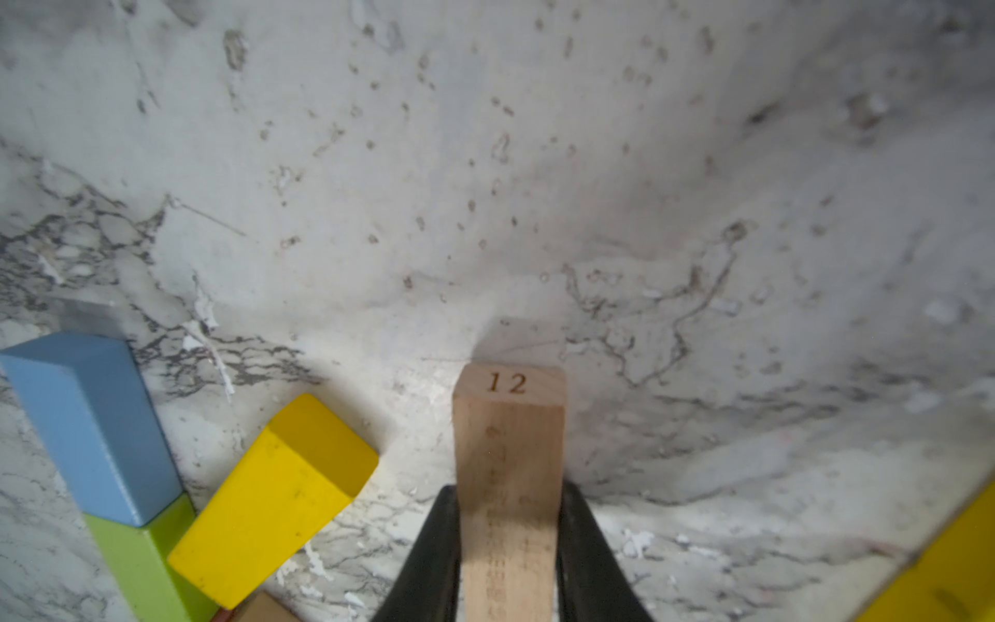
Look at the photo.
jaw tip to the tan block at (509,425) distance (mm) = 32
